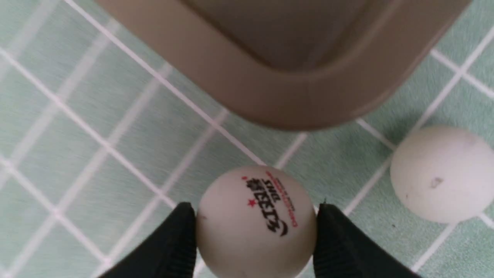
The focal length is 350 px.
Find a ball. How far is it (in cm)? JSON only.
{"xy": [256, 231], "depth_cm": 9.3}
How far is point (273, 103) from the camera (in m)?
0.084
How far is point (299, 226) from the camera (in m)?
0.099
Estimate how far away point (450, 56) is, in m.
0.166
